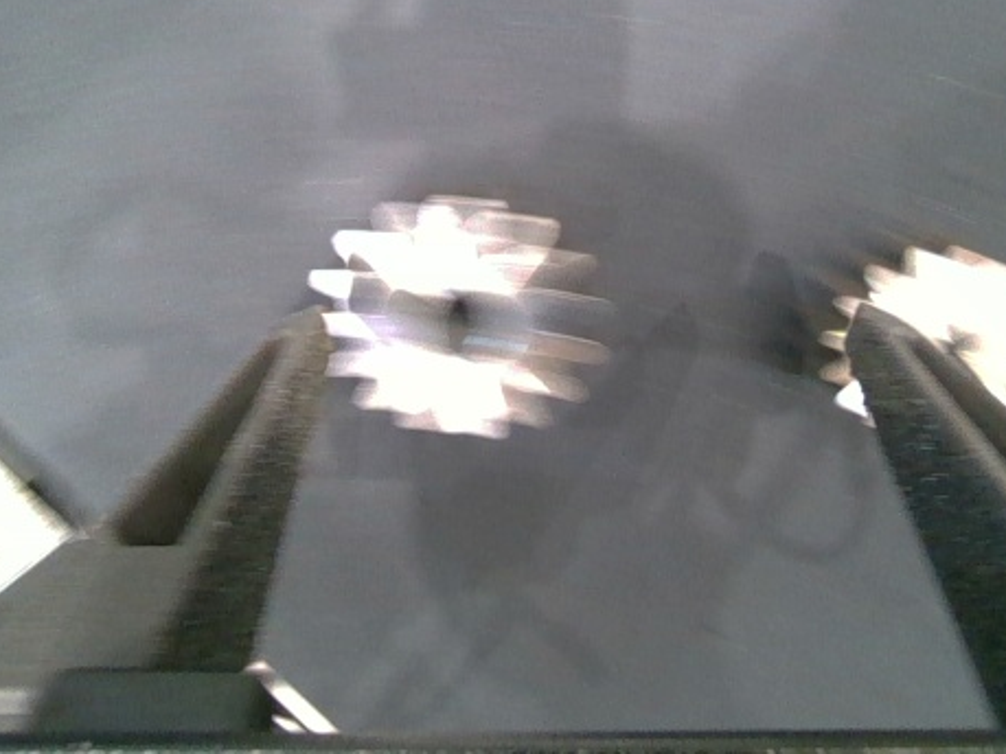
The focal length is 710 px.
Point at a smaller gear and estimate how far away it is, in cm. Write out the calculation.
Pixel: (448, 318)
Endpoints: (452, 433), (461, 199)
Span in pixels = √((461 − 452)² + (433 − 199)²) = 234 px
Real span ≈ 5.2 cm
Distance = focal length × real span ÷ span in pixels = 710 × 5.2 ÷ 234 = 15.8 cm
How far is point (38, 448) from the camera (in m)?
0.18
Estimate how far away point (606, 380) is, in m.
0.17
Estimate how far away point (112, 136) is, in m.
0.15
